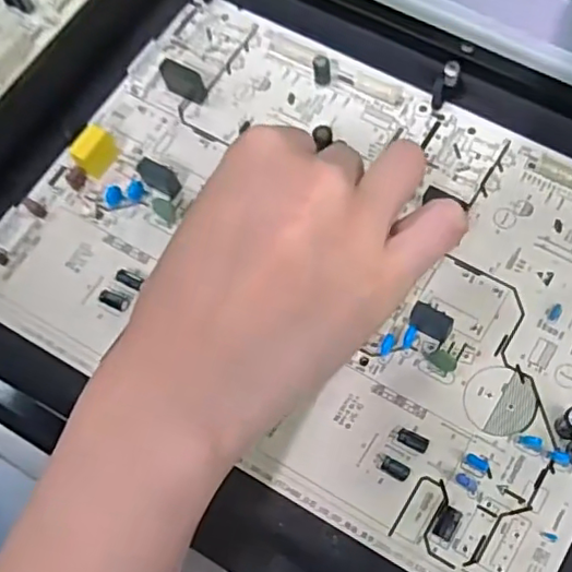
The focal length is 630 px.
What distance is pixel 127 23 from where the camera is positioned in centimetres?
36.7

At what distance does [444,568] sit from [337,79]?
238mm

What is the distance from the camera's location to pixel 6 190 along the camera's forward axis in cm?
32.9

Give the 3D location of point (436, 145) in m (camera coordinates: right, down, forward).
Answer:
(0.074, -0.066, 0.311)

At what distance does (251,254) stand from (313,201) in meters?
0.03

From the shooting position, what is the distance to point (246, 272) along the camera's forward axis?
0.19 m

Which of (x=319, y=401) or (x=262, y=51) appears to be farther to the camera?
(x=262, y=51)

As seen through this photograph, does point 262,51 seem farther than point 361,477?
Yes

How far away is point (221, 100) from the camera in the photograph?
34.0 centimetres

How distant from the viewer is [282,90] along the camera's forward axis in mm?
338

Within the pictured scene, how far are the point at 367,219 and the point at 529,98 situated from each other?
0.16m

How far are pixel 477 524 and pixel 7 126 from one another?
0.29 meters

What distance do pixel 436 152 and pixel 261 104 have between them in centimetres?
9.1

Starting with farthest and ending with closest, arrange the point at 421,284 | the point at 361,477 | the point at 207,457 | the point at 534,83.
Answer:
the point at 534,83, the point at 421,284, the point at 361,477, the point at 207,457

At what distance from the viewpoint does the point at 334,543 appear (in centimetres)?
23.9

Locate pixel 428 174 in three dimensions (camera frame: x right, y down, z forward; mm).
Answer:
(69, -52, 306)

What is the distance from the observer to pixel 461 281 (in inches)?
11.01

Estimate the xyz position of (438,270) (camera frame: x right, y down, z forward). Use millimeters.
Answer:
(69, -7, 284)

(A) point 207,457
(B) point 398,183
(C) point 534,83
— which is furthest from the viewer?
(C) point 534,83

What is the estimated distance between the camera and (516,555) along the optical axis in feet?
0.74

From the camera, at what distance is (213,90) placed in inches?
13.50

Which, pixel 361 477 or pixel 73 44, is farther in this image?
pixel 73 44

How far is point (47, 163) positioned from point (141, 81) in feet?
0.20
